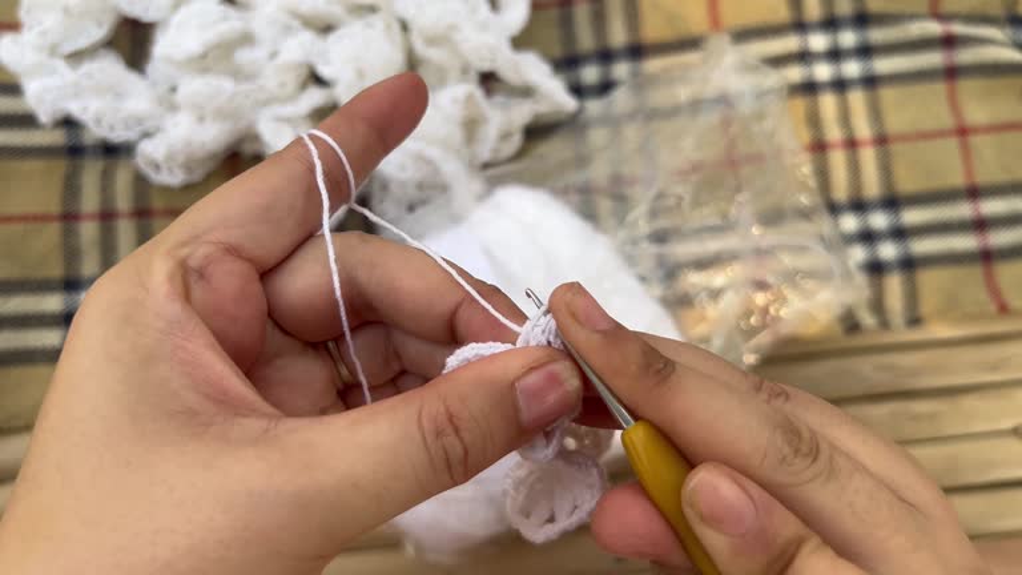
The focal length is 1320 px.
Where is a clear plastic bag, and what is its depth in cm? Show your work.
Position in the image: (707, 201)
Edges: (600, 100), (832, 326)
Span in the image = √((832 - 600)² + (326 - 100)²) = 324 px
Actual span ≈ 14.0 cm
Distance from the camera = focal length × actual span / span in the image = 1320 × 14.0 / 324 = 57.0 cm
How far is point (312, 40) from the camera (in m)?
0.541
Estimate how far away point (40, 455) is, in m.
0.366
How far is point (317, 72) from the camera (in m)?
0.548
